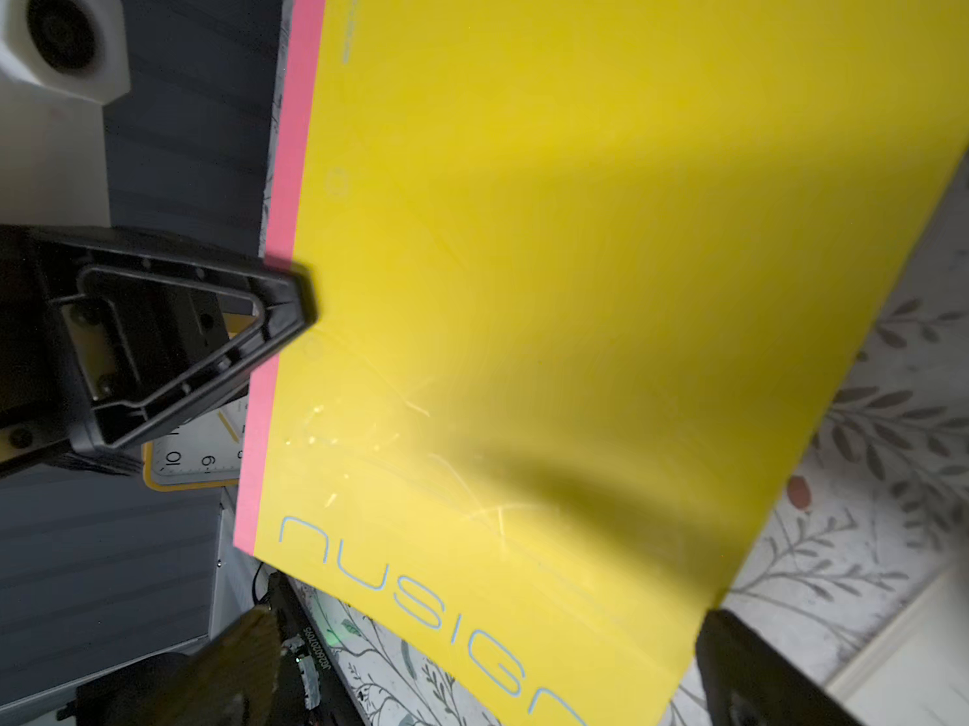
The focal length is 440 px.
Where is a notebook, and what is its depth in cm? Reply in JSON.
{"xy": [561, 271], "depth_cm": 10.1}
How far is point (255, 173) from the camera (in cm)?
46.8
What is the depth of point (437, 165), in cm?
10.5
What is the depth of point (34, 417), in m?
0.12
